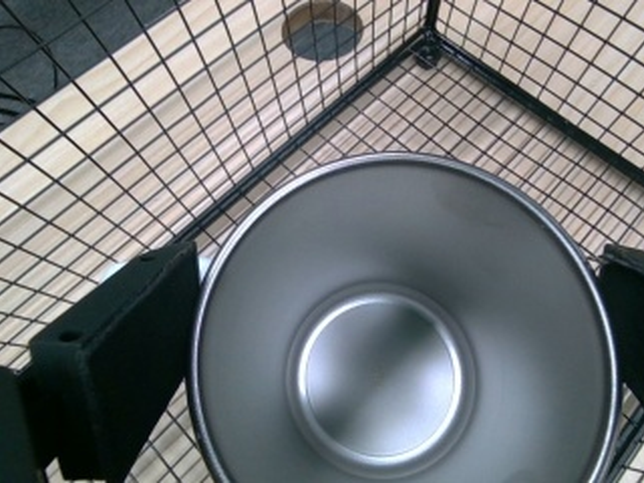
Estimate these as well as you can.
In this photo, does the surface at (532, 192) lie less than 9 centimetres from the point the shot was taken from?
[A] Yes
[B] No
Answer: [B] No
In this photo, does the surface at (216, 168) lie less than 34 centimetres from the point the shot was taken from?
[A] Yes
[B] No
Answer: [A] Yes
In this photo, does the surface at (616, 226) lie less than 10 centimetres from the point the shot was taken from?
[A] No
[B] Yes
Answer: [A] No
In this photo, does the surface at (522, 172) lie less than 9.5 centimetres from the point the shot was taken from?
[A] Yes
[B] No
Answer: [B] No
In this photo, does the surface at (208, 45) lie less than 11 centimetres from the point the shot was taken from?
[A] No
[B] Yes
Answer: [A] No
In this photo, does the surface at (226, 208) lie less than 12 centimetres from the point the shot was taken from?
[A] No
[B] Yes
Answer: [A] No
